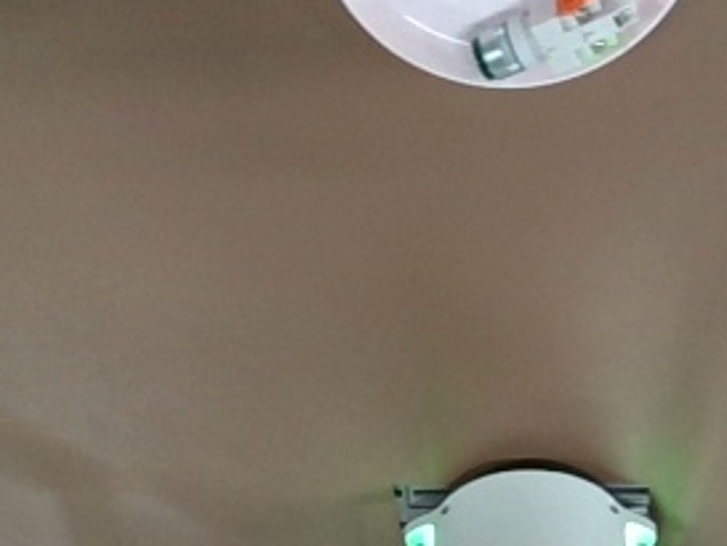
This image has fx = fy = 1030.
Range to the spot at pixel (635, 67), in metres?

The depth is 0.53 m.

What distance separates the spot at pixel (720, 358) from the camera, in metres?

Estimated at 0.66 m.

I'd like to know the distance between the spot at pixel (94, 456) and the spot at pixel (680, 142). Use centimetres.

Best guess: 48 cm.

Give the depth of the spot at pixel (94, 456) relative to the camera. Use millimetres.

Maybe 790 mm.

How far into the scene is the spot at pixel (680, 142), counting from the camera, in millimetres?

557 mm from the camera.

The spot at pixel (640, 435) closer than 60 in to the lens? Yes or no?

yes

